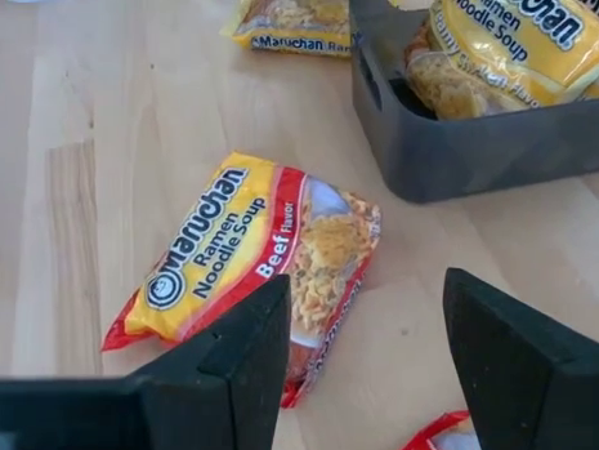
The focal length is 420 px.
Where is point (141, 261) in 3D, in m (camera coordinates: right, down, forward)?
(-0.096, 0.022, 0.259)

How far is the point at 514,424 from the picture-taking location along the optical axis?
71 mm

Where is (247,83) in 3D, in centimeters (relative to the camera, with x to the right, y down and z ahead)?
(-4.2, -11.6, 34.4)

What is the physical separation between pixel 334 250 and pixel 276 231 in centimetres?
3.4

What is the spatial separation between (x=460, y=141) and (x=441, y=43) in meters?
0.083

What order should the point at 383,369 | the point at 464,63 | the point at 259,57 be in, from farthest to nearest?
the point at 259,57
the point at 464,63
the point at 383,369

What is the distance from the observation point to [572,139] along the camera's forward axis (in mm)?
238

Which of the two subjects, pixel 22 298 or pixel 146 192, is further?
pixel 146 192

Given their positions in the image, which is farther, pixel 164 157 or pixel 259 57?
pixel 259 57

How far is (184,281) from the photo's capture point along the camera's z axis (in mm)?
218

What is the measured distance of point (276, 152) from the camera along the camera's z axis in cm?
30.2

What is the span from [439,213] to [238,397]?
0.234 metres

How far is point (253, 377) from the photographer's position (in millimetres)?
68

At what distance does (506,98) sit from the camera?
0.776ft

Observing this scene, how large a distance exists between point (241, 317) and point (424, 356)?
0.171 meters

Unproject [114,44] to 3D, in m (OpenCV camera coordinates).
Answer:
(-0.165, -0.160, 0.377)

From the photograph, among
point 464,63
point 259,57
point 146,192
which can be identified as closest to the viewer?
point 464,63

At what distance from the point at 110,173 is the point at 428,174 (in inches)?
8.52

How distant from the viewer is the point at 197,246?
0.229 m

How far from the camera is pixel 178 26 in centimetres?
38.8

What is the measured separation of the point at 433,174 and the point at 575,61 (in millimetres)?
94

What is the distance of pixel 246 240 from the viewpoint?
0.229m

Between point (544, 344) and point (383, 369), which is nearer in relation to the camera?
point (544, 344)
